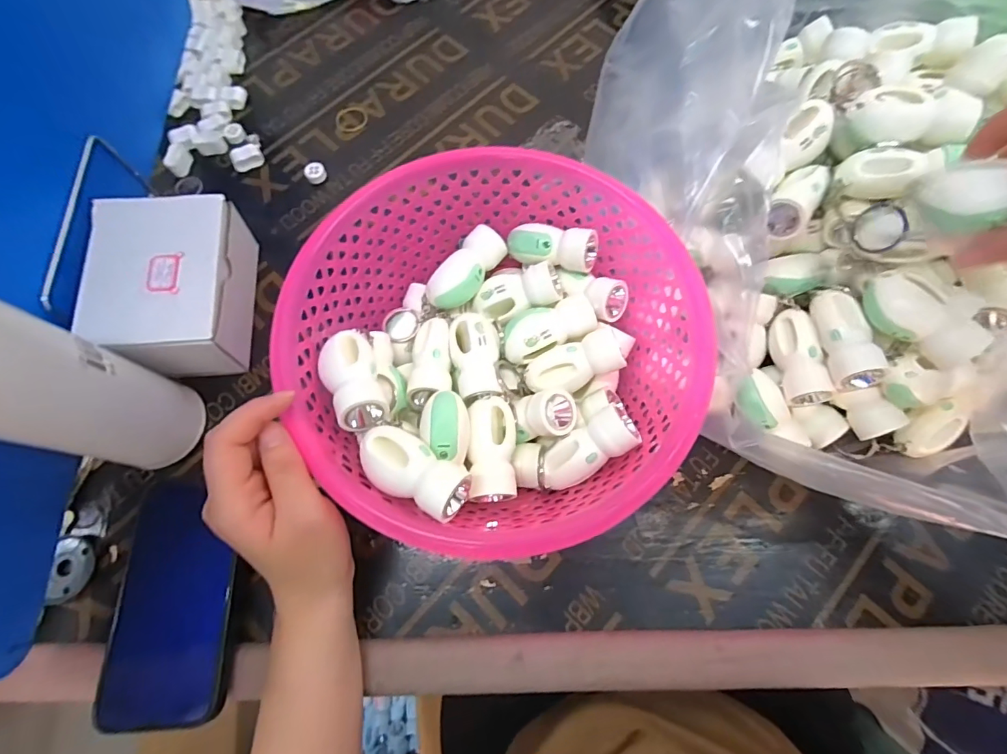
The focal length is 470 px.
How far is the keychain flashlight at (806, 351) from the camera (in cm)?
32.3
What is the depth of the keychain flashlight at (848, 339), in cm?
30.6
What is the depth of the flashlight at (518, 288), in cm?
33.3
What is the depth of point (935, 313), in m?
0.269
